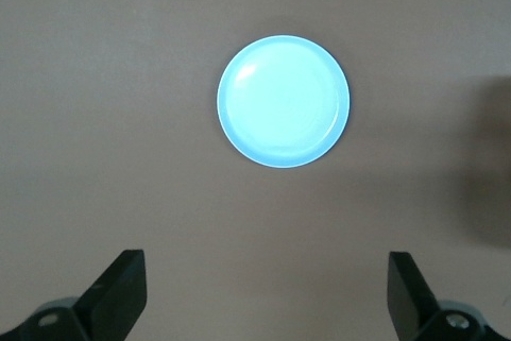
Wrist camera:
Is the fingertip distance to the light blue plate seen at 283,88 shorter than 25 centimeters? No.
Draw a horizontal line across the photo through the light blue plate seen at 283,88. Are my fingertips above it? No.
